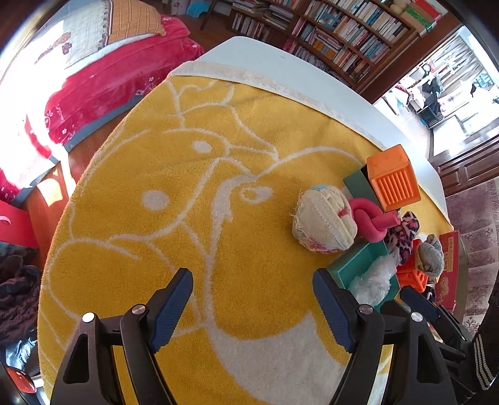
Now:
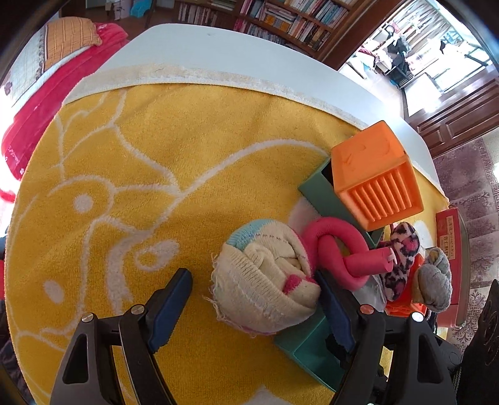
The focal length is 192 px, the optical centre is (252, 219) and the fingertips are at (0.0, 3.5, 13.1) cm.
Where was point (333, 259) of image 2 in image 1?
[364, 220]
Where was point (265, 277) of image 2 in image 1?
[329, 204]
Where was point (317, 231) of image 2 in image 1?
[354, 205]
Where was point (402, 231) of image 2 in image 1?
[408, 216]
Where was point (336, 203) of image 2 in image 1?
[367, 191]
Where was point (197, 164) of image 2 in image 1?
[288, 147]
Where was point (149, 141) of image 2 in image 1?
[254, 124]
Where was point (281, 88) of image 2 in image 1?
[336, 113]
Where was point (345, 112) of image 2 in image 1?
[376, 139]
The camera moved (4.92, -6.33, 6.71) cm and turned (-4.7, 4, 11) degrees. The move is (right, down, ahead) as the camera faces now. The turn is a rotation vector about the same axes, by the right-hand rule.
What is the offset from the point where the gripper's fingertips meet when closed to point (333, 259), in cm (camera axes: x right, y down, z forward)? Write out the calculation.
Match in image 1: (364, 220)
Lens distortion: too large to triangulate
Estimated depth ≈ 11.4 cm
Right of the camera ≈ 5.2 cm
Down from the camera ≈ 2.6 cm
From the fingertips = (right, down, depth) - fingertips = (5.2, 2.6, 11.4) - (0.0, 3.5, 13.1) = (5.2, -0.9, -1.7) cm
Between the fingers? no
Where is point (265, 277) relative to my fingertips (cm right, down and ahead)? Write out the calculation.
Match in image 1: (329, 204)
Lens distortion: small
Corrected for the turn = (329, 204) rotated by (4.7, -4, -11) degrees = (309, 176)
Disparity in y = 176 - 277 = -101 px
Pixels from centre = 176 - 219 = -43 px
Depth = (focal length × move down - pixels from centre × move ahead) / disparity = (192 × (-6.33) - (-43) × 6.71) / (-101) = (-1215.36 - (-288.53)) / (-101) = -926.83 / (-101) = 9.2 cm
Right of the camera = (x - centre x) × depth / focal length = (265 - 252) × 9.2 / 192 = 0.6 cm
Down from the camera = (y - centre y) × depth / focal length = (277 - 219) × 9.2 / 192 = 2.8 cm
From the fingertips = (right, down, depth) - fingertips = (0.6, 2.8, 9.2) - (0.0, 3.5, 13.1) = (0.6, -0.7, -3.9) cm
Between the fingers? maybe
